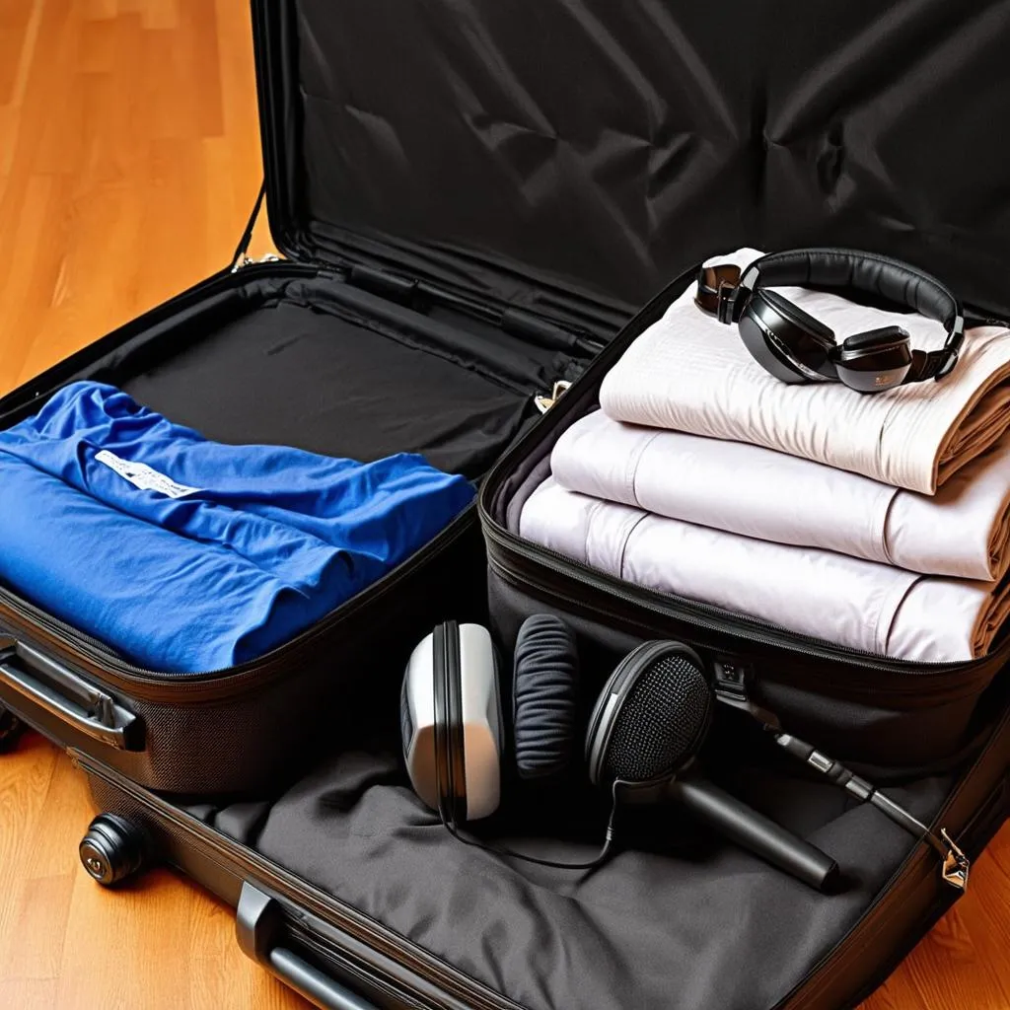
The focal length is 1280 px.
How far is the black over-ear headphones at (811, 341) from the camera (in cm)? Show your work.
Edges: (695, 301), (964, 336)
True size ≈ 20.8 cm
Apparent size = sqrt((964 - 695)^2 + (336 - 301)^2) = 271 px
Distance from the camera = focal length * true size / apparent size = 1280 * 20.8 / 271 = 98.2 cm
